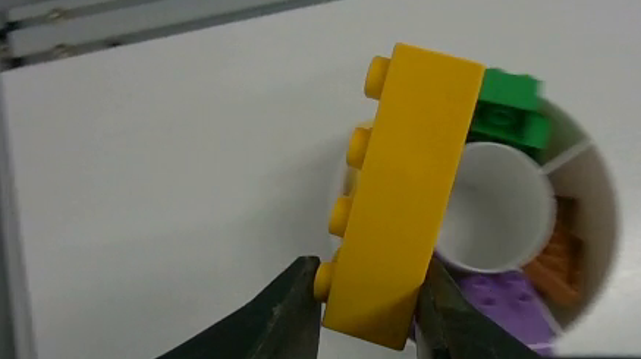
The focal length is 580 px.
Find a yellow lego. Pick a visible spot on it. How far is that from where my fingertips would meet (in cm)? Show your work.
Where the fingertips would meet: at (365, 268), depth ~ 14.9 cm
Yellow lego: at (386, 220), depth ~ 12.1 cm
Forward = object depth - fingertip depth = 12.1 - 14.9 = -2.8 cm
Right of the fingertips ~ 0.5 cm
Down from the fingertips ~ -1.3 cm
Straight-line distance = sqrt(forward**2 + right**2 + down**2) = sqrt((-2.8)**2 + 0.5**2 + (-1.3)**2) = 3.1 cm
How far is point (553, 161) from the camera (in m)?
0.305
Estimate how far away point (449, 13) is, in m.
0.412
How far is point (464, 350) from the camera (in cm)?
8.4
